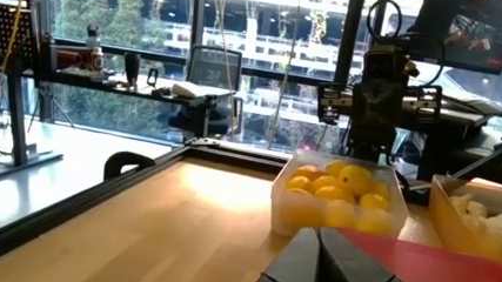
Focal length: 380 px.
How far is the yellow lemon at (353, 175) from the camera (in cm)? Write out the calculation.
Real size ≈ 5.3 cm
Endpoints: (344, 168), (369, 189)
Size in pixels = sqrt((369 - 344)^2 + (189 - 168)^2) = 33 px
Depth = focal length * real size / size in pixels = 380 * 5.3 / 33 = 61.0 cm
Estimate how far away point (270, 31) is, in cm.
334.0
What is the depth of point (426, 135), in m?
1.072
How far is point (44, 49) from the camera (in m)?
2.109
